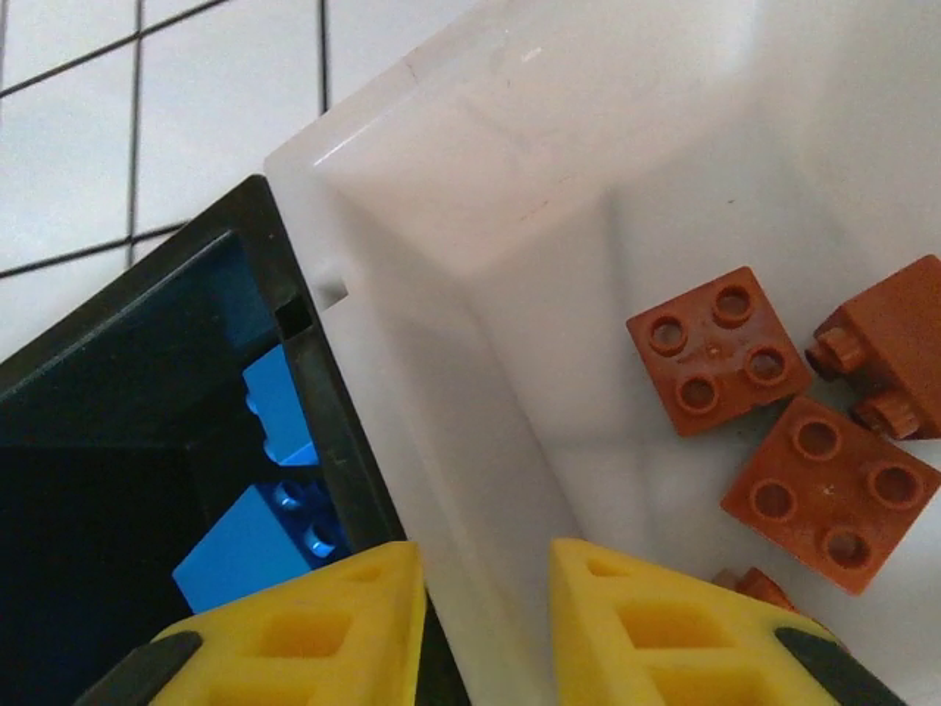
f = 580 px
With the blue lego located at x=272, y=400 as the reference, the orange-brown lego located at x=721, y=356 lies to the right in the picture.
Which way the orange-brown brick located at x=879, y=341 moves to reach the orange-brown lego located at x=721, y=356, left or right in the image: left.
